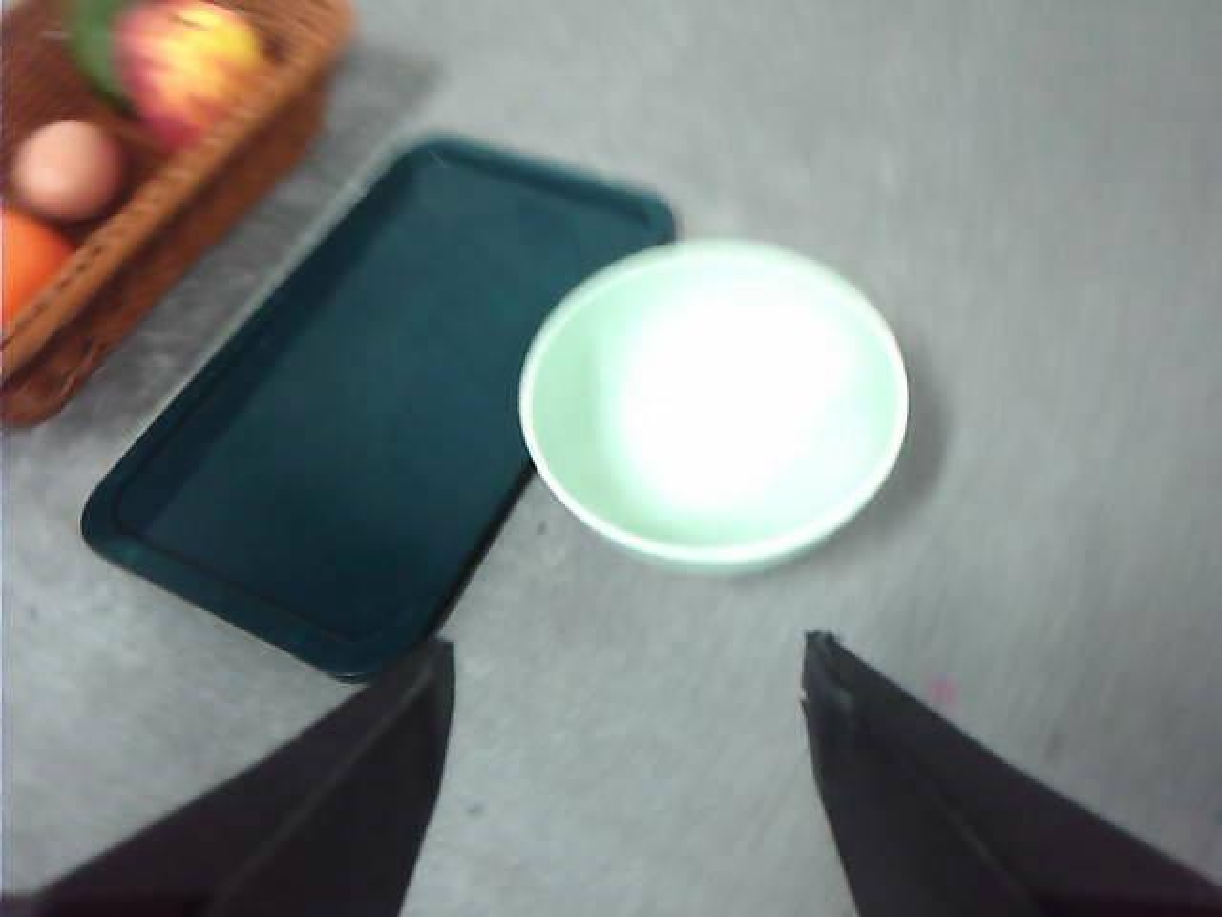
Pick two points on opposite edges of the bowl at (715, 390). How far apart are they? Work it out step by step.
Actual span ~ 13.5 cm
Edges: (520, 405), (905, 405)
Apparent span = 905 - 520 = 385 px
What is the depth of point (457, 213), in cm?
43.8
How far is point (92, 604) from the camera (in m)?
0.346
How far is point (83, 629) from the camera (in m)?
0.341
